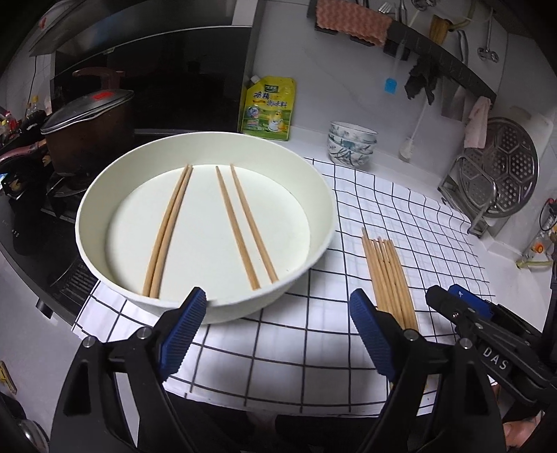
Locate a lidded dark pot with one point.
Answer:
(87, 129)

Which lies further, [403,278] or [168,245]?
[403,278]

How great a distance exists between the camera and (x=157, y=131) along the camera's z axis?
1.593 feet

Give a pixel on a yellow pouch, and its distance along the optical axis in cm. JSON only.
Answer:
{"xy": [268, 108], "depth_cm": 48.4}

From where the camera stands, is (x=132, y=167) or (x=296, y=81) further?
(x=296, y=81)

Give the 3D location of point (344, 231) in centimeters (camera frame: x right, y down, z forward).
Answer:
(10.1, -0.4, 31.3)

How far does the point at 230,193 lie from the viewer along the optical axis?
0.290 meters

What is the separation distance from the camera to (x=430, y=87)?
31.7 centimetres

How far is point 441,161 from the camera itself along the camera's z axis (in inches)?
20.20

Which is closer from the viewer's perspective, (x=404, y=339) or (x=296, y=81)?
(x=404, y=339)

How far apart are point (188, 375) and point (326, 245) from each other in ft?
0.539

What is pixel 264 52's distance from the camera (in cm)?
39.8

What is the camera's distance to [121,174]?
0.227 m

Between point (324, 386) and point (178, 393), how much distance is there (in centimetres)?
12.9

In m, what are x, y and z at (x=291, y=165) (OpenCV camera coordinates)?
(0.019, -0.098, 0.297)

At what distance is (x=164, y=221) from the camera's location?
22.3cm

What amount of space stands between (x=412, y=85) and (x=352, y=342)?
54.7 cm

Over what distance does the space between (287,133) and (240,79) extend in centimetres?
19.2

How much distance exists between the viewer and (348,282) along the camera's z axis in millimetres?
247
